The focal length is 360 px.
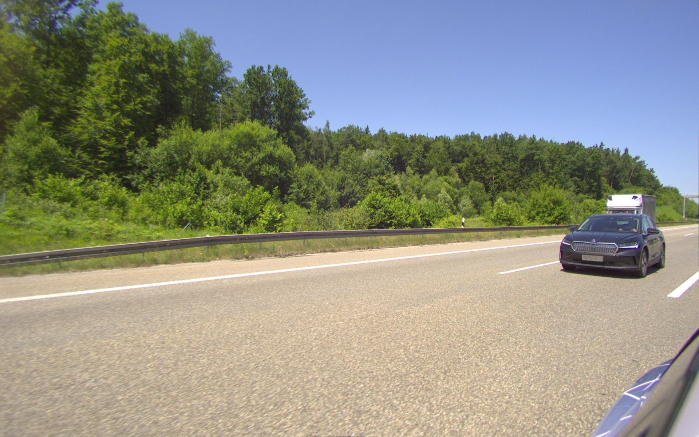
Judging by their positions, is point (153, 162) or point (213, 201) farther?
point (153, 162)

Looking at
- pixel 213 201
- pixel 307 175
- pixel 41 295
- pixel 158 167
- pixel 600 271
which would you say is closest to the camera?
pixel 41 295

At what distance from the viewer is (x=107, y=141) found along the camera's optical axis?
39.5 meters

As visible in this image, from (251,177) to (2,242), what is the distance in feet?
101

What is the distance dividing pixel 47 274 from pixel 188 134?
111 feet

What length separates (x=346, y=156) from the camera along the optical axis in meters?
59.2

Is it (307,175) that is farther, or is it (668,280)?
(307,175)

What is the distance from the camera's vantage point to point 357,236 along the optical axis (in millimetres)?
17413

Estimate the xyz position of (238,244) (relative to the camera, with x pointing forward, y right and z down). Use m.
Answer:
(12.82, -3.77, 1.02)

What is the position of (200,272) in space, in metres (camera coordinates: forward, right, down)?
(9.33, -3.74, 1.44)

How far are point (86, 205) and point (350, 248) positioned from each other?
1640 centimetres

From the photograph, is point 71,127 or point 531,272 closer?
point 531,272

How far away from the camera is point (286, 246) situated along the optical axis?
14128 millimetres

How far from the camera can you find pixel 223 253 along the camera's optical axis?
1233cm

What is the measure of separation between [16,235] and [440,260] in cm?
1419

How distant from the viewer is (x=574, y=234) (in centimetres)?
1008

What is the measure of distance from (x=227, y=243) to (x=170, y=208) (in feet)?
46.5

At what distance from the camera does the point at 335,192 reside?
176 feet

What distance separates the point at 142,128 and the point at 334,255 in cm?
3941

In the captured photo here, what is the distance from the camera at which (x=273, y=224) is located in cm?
2790

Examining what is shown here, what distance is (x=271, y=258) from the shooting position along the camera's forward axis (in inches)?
486

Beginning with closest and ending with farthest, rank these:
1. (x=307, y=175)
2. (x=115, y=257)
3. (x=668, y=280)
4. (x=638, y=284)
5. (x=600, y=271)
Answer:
(x=638, y=284), (x=668, y=280), (x=600, y=271), (x=115, y=257), (x=307, y=175)

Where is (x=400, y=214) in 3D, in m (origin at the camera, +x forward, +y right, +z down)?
(33.71, 5.19, -0.01)
